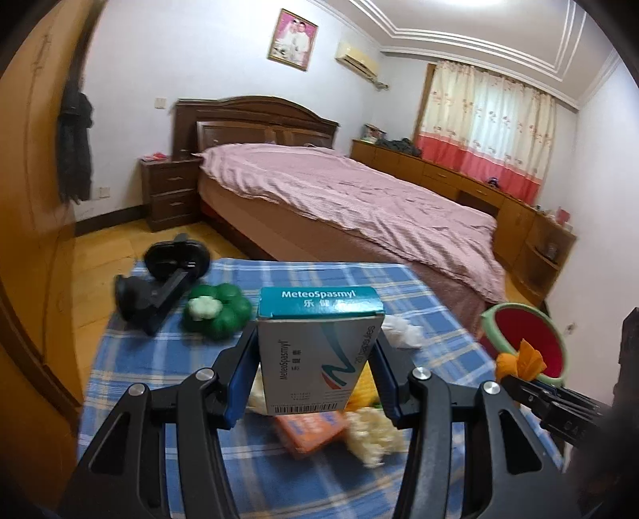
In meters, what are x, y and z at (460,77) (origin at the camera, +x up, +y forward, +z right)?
(2.585, 2.199, 1.982)

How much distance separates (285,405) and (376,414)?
0.101m

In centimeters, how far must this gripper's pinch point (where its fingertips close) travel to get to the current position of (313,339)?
4.1

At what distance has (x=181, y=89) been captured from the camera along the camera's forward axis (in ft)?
4.487

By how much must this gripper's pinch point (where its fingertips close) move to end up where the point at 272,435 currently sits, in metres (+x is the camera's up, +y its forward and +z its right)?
(-0.127, 0.058, -0.041)

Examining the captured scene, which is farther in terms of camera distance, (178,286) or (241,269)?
(241,269)

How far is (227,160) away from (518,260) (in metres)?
2.953

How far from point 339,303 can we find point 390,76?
4.290 meters

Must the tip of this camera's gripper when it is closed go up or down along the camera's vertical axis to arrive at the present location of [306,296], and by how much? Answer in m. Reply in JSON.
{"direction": "up", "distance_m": 0.023}

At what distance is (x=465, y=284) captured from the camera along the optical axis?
28.56 inches

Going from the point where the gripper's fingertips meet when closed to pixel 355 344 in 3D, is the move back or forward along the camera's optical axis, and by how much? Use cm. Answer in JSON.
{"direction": "back", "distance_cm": 3.6}

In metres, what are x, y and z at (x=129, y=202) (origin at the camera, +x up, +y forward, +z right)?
(0.501, 1.507, -1.510)

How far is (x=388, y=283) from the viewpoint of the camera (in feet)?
1.528

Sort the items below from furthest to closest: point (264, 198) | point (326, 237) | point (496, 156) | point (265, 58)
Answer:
point (496, 156), point (265, 58), point (264, 198), point (326, 237)

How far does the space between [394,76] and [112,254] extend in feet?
13.869

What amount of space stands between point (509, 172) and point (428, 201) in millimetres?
1964

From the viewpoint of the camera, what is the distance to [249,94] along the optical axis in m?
1.850

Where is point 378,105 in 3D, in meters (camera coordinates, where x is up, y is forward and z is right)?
(2.549, 3.250, 0.981)

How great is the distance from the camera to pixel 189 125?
158.9 centimetres

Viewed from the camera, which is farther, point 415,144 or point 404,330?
point 415,144

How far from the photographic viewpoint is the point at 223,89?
1.637 metres

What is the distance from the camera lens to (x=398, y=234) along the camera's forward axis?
904 mm

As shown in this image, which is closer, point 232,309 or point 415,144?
point 232,309

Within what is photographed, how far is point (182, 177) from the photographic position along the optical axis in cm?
148.9

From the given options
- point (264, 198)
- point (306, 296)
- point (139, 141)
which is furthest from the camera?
point (139, 141)

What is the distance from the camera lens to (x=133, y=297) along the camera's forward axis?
0.233 m

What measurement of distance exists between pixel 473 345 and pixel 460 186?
9.601 feet
